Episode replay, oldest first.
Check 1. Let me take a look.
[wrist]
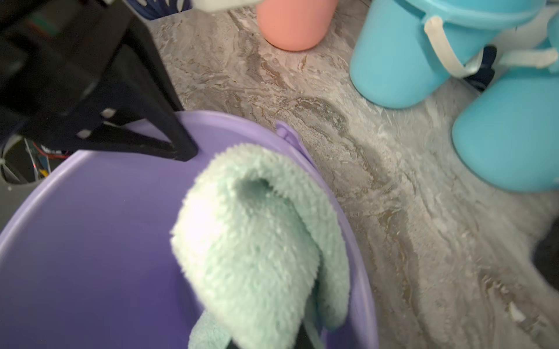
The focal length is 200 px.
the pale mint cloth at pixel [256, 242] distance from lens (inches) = 2
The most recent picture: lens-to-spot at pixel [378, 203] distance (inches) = 13
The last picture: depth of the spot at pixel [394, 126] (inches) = 15
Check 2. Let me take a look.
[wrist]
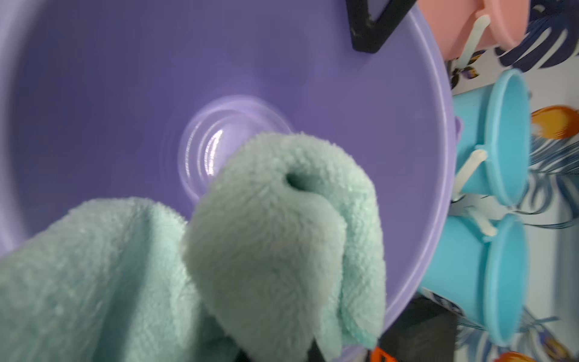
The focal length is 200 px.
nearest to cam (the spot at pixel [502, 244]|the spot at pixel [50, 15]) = spot at pixel [50, 15]
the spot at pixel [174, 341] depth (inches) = 3
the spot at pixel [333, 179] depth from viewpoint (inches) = 3
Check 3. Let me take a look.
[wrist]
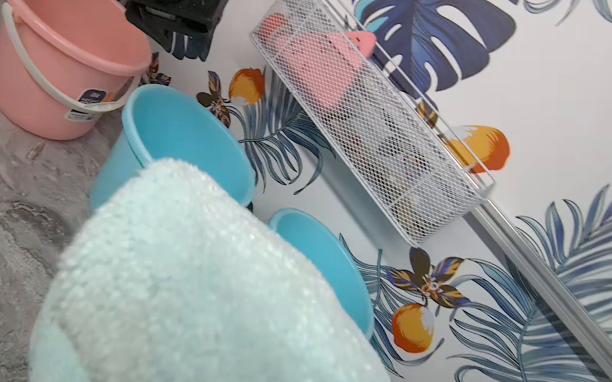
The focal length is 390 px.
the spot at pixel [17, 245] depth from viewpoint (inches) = 18
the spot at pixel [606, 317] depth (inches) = 23
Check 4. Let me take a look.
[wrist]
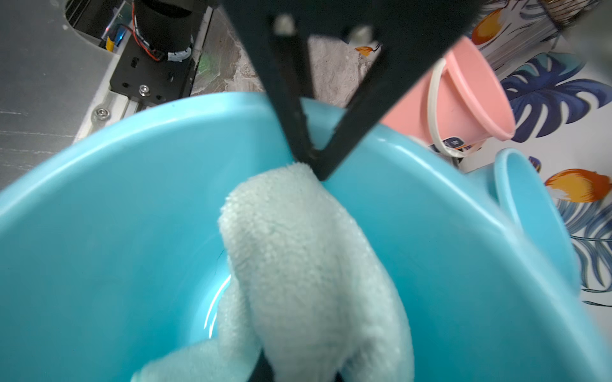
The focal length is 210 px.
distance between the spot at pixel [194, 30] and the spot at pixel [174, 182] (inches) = 14
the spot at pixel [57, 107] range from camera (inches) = 9
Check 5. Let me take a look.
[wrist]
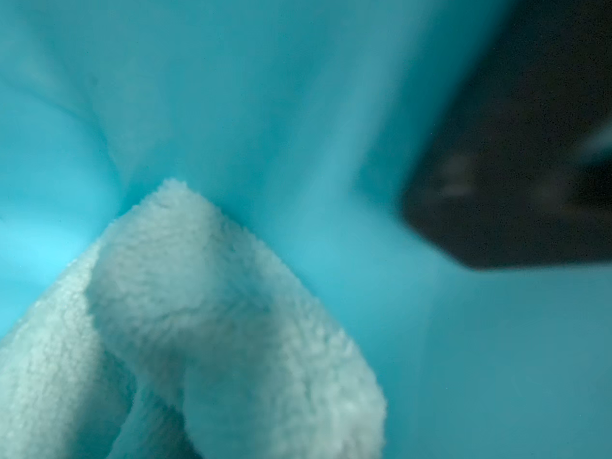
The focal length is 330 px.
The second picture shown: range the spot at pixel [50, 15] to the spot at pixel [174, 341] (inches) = 5
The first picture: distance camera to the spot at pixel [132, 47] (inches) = 4
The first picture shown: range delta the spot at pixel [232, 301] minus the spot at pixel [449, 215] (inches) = -11
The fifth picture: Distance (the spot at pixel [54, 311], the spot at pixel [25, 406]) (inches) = 1
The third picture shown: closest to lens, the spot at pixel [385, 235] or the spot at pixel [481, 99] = spot at pixel [481, 99]
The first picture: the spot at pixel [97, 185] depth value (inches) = 6
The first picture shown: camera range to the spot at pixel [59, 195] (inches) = 5
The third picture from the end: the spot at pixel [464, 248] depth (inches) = 26
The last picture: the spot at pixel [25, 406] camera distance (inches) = 3
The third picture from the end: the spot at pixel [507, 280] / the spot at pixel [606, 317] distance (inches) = 5
